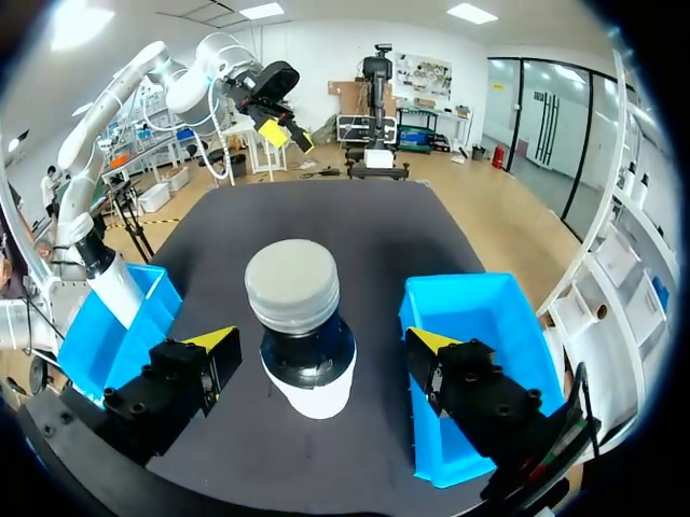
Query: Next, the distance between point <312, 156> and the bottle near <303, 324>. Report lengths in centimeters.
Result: 337 centimeters.
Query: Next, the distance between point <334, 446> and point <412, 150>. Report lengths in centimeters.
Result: 394 centimeters.
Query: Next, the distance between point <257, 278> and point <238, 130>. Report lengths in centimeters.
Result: 218 centimeters.
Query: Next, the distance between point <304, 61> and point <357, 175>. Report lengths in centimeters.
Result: 255 centimeters.
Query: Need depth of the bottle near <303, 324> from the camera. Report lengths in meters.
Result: 0.09 meters.
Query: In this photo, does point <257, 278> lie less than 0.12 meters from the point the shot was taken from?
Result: Yes.
